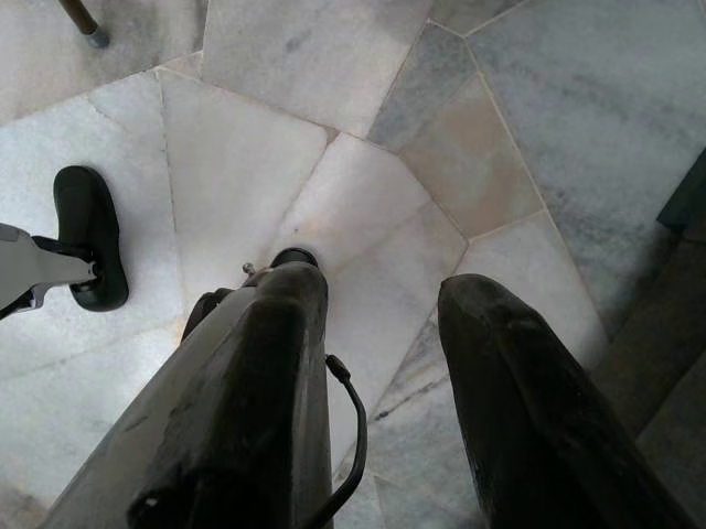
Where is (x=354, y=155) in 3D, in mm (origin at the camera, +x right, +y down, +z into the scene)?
(7, -145, 614)

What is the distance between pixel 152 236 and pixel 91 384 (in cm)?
24.1

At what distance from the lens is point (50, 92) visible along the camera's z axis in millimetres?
588

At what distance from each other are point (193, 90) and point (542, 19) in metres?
0.474

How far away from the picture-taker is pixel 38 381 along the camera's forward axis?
0.648 metres

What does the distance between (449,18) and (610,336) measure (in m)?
0.514

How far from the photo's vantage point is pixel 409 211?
24.69 inches

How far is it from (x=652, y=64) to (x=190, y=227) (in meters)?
0.672

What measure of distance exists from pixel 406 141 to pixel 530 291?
283 mm

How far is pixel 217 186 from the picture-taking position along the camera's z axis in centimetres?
61.3

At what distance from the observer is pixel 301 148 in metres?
0.610

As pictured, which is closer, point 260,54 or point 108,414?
point 260,54

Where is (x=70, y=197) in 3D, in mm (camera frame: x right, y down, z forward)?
(-367, -83, 580)

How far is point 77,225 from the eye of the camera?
1.900ft

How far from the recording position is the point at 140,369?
646 mm

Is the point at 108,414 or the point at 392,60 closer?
the point at 392,60

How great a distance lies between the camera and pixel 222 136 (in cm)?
60.4

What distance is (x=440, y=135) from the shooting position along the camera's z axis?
61.2cm

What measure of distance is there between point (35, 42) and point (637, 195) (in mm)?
846

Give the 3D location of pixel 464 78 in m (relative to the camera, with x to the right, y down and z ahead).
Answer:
(0.156, -0.246, 0.595)
